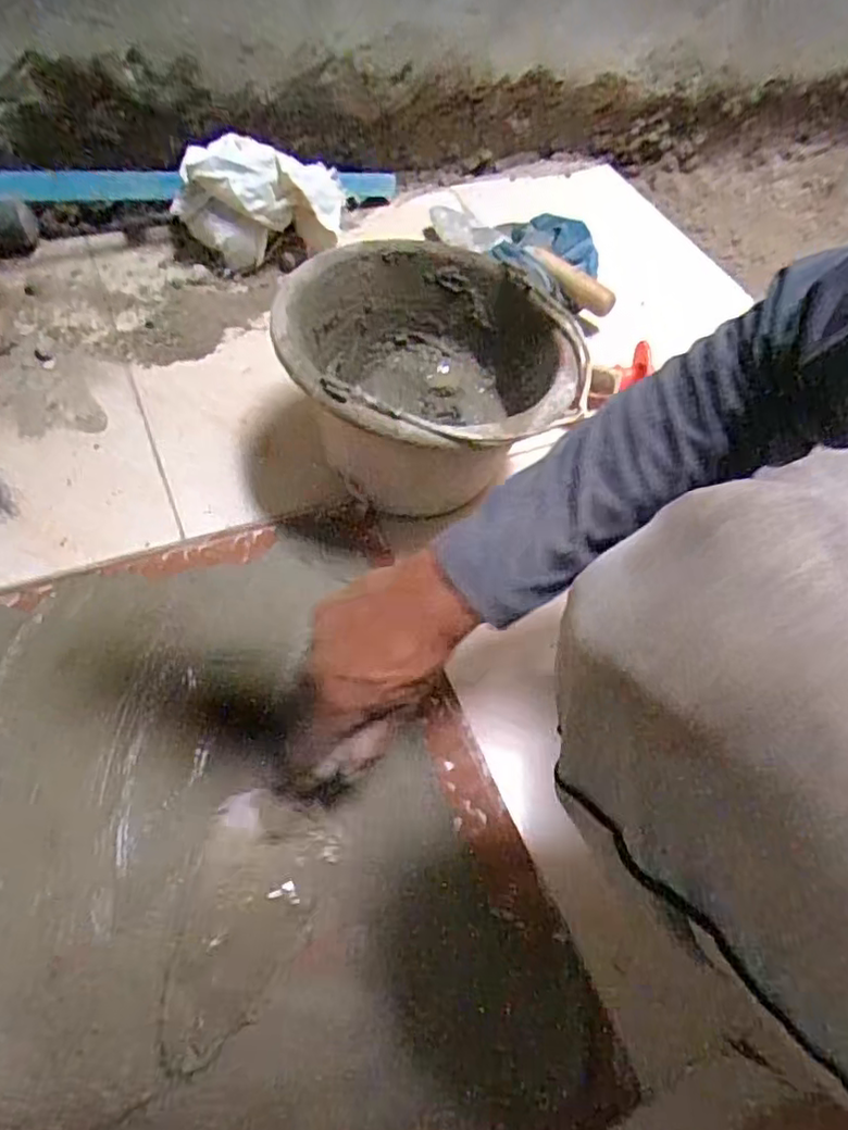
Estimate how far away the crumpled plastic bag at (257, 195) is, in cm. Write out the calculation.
Edge pixels: (172, 203), (344, 202)
True size: about 20.0 cm
Apparent size = sqrt((344 - 172)^2 + (203 - 202)^2) = 172 px
Focal length: about 690 px
Distance = focal length * true size / apparent size = 690 * 20.0 / 172 = 80.2 cm
